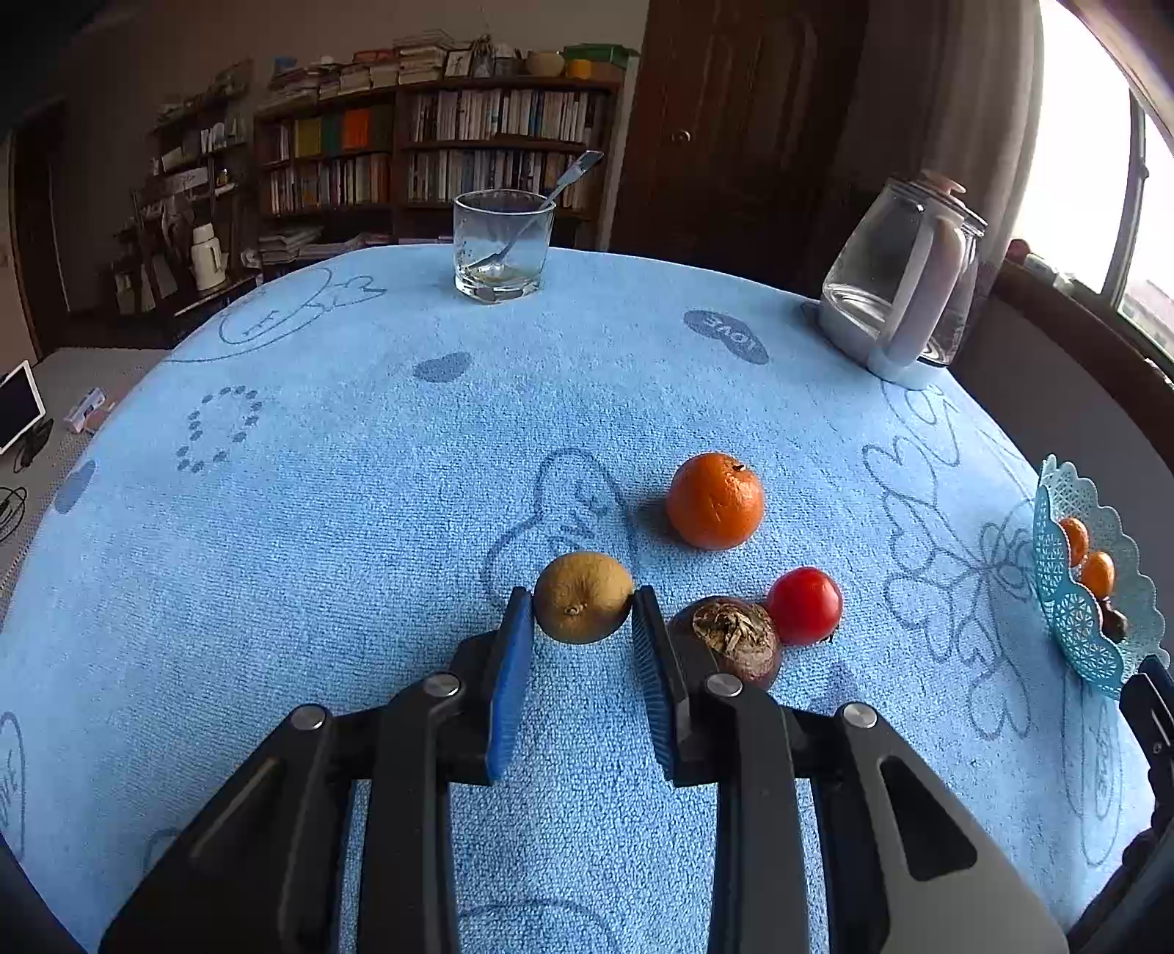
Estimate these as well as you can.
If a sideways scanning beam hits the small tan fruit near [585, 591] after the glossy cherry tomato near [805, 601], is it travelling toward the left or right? Left
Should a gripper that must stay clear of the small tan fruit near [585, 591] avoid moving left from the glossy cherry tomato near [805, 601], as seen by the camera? Yes
